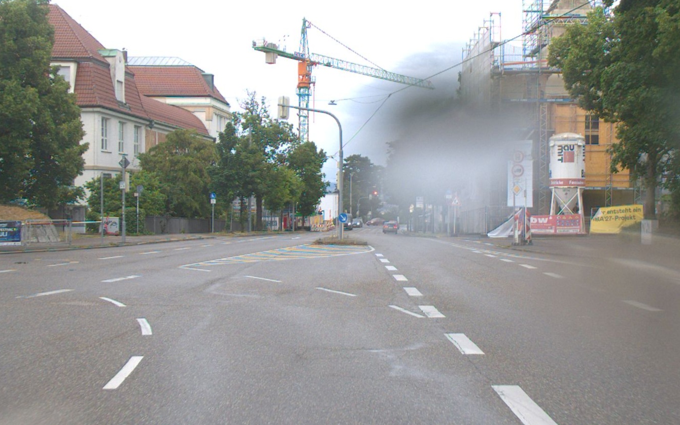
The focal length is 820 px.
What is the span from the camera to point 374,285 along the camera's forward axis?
52.9 feet

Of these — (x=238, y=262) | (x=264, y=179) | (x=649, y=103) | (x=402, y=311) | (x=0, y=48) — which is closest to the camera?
(x=402, y=311)

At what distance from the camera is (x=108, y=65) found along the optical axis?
2564 inches

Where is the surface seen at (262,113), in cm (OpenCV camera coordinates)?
(-751, -910, 7929)

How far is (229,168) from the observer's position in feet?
201

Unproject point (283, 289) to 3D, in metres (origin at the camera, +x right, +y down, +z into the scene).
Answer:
(-1.02, 1.34, 14.98)

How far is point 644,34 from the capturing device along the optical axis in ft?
93.3

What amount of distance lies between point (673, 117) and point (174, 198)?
4213cm

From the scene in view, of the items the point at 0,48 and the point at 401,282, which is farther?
the point at 0,48

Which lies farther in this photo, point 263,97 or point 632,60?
point 263,97

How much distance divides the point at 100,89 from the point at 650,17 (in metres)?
45.1

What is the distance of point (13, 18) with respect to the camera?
1637 inches

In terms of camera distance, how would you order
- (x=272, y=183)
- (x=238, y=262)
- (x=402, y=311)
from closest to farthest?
(x=402, y=311)
(x=238, y=262)
(x=272, y=183)

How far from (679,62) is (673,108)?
14.2 feet

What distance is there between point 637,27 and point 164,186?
4055 cm

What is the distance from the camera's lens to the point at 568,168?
5394cm

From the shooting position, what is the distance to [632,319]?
453 inches

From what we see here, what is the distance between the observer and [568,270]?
20.3 metres

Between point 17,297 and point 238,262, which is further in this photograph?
point 238,262

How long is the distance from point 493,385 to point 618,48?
27725 millimetres

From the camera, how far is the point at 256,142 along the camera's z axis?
7535 cm

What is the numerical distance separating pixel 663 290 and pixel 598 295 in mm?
1655

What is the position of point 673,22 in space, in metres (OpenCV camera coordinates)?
(9.93, -5.39, 24.02)
